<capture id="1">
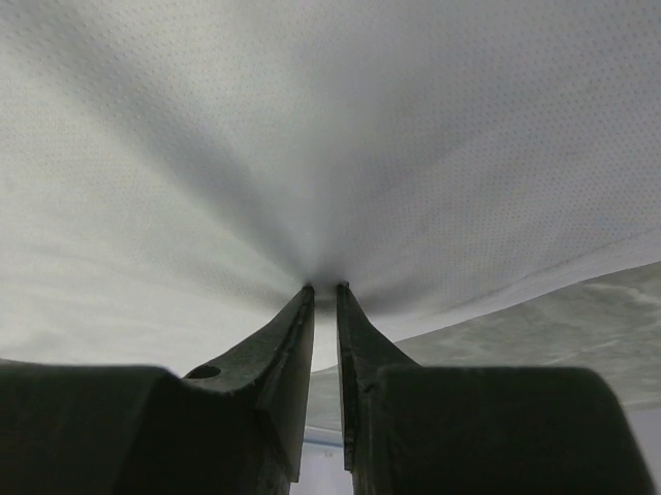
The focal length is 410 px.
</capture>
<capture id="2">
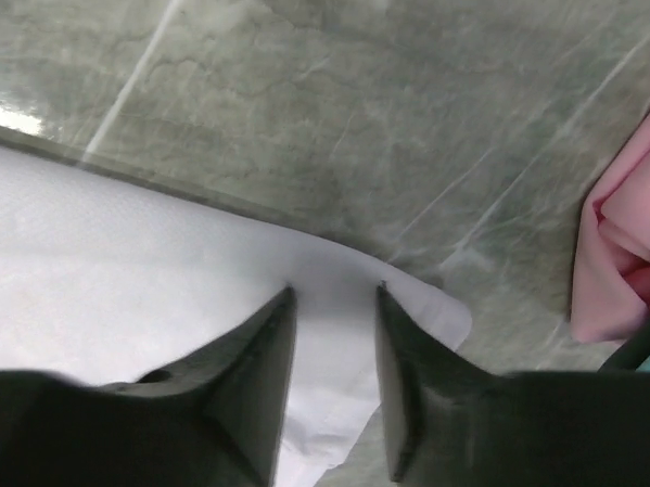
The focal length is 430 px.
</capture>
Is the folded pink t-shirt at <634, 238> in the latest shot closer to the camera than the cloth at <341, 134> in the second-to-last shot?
no

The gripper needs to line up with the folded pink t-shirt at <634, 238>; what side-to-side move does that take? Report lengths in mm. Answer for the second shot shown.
103 to the right

